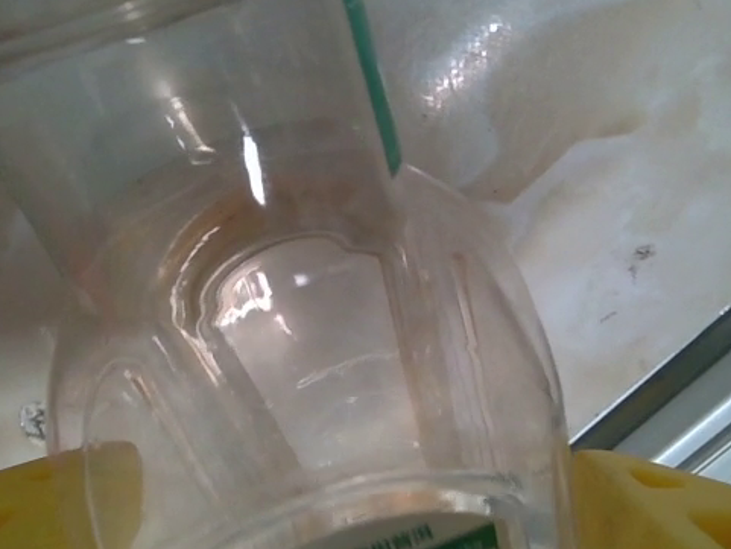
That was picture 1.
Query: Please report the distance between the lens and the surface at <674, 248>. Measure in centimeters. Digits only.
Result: 13
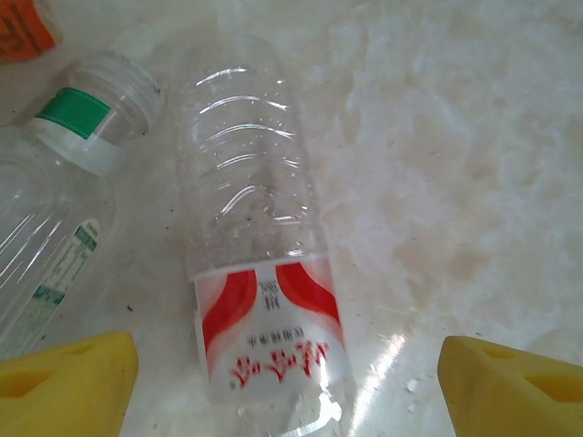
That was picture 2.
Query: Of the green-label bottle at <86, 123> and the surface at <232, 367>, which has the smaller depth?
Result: surface at <232, 367>
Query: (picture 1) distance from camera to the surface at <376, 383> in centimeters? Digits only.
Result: 11
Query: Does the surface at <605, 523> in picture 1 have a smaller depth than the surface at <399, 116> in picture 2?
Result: yep
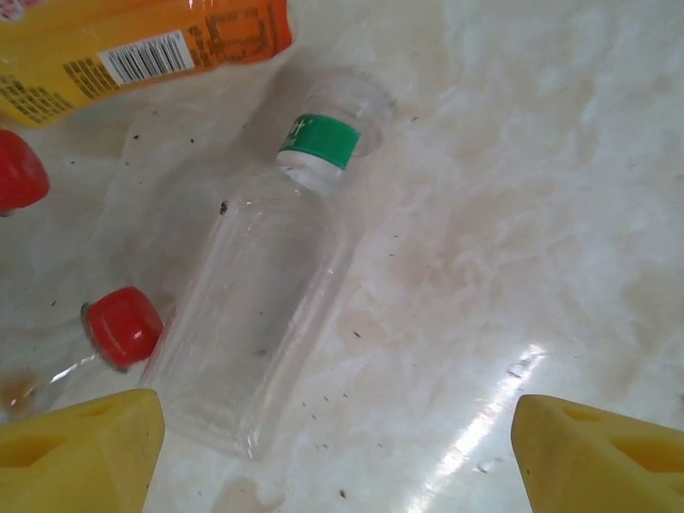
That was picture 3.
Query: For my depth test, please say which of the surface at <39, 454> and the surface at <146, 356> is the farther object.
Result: surface at <146, 356>
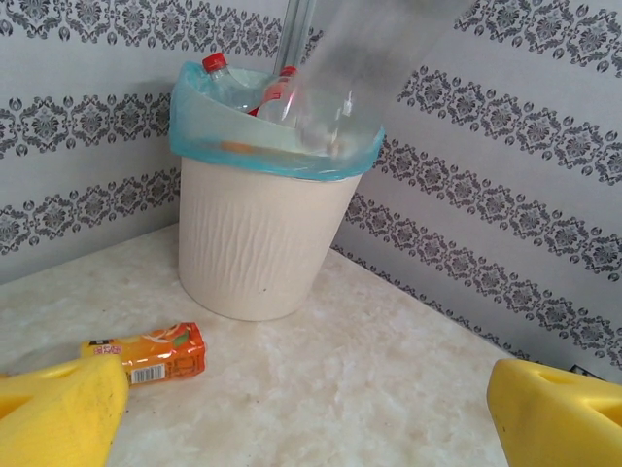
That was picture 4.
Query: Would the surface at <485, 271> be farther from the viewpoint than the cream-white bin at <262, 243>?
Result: yep
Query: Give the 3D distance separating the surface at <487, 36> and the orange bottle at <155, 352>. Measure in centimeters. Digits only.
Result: 65
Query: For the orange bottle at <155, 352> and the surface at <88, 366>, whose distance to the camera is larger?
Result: orange bottle at <155, 352>
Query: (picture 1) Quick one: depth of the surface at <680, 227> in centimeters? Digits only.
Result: 12
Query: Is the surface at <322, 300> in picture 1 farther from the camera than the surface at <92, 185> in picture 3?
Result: nope
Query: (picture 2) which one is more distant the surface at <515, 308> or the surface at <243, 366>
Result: surface at <515, 308>
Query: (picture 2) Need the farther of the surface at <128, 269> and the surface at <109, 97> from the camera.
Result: surface at <128, 269>
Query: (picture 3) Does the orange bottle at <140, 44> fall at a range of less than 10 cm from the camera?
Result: nope
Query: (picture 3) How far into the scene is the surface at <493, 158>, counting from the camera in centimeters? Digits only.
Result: 23
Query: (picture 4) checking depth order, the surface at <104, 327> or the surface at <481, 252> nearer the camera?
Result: surface at <104, 327>
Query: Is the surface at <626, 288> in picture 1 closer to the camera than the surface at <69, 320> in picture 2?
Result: yep
